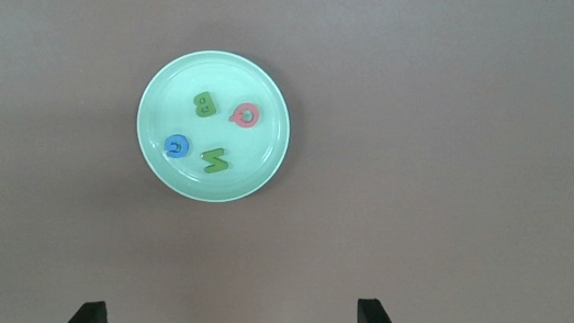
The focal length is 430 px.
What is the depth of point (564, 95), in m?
0.54
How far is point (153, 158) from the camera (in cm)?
56.5
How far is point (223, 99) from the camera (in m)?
0.56
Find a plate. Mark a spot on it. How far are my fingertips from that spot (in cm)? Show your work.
Where the fingertips would meet: pixel (232, 308), depth ≈ 16.4 cm
Plate: pixel (212, 123), depth ≈ 56.8 cm
Forward = object depth − fingertip depth = 56.8 − 16.4 = 40.4 cm
Right of the fingertips ≈ -5.4 cm
Down from the fingertips ≈ -9.9 cm
Total distance = √(forward² + right² + down²) = √(40.4² + (-5.4)² + (-9.9)²) = 41.9 cm
